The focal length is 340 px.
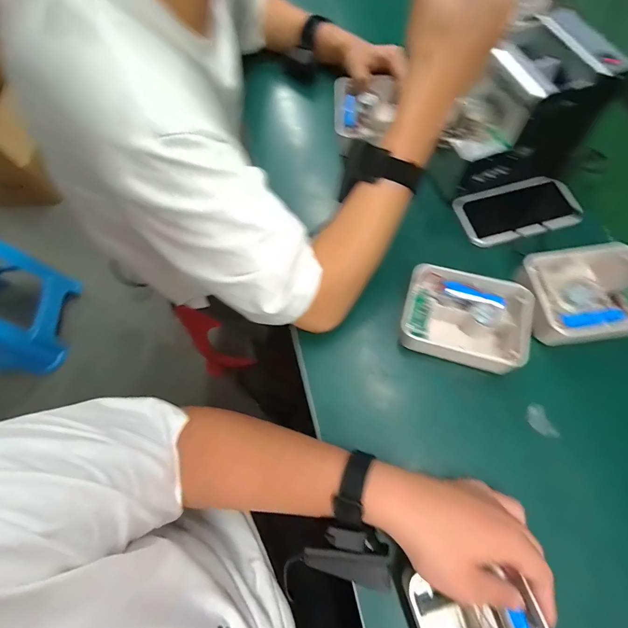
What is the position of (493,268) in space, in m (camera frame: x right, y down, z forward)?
(0.251, -0.063, 0.476)

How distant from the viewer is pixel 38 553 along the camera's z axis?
16.8 cm

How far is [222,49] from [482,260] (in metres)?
0.434

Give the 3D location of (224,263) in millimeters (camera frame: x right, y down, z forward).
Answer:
(-86, -49, 328)

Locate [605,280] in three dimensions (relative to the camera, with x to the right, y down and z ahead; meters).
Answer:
(0.343, -0.040, 0.400)

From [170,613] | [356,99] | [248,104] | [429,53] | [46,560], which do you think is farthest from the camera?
[248,104]

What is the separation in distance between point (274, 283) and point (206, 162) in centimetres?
12.1

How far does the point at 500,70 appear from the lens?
393mm

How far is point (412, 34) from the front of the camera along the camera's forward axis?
324mm

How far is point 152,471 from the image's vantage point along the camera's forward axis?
277mm

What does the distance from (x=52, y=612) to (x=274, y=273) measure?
10.31 inches

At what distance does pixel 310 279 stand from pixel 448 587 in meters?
0.276

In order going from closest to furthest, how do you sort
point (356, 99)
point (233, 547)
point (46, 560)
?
point (46, 560) → point (233, 547) → point (356, 99)

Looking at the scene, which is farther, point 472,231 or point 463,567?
point 472,231

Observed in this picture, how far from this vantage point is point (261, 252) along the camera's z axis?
32.0cm

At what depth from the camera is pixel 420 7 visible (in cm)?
30.8

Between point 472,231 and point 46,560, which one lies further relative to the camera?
point 472,231

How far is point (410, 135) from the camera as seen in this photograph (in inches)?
13.29

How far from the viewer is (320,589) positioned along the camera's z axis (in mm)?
408

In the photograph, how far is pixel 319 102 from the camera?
0.602 m

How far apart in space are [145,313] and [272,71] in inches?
40.13

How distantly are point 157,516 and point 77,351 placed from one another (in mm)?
1225
